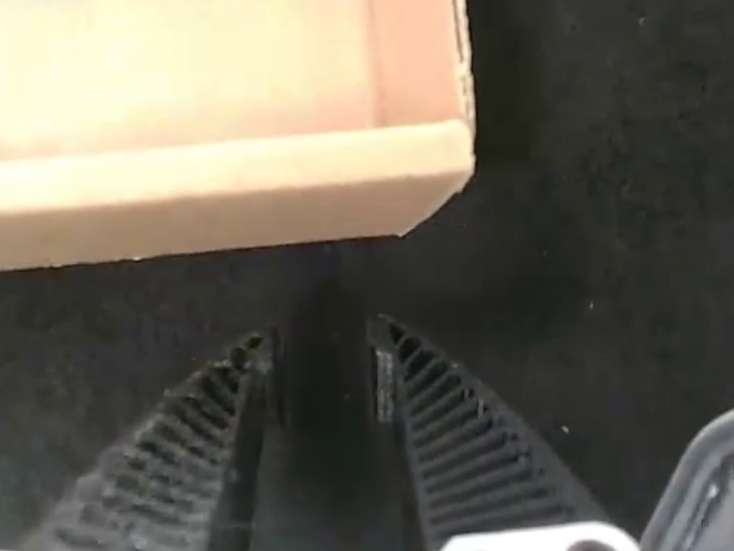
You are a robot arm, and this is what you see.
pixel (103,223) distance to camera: 9.9 centimetres
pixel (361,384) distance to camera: 13.9 centimetres
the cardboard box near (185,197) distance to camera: 8.9 centimetres
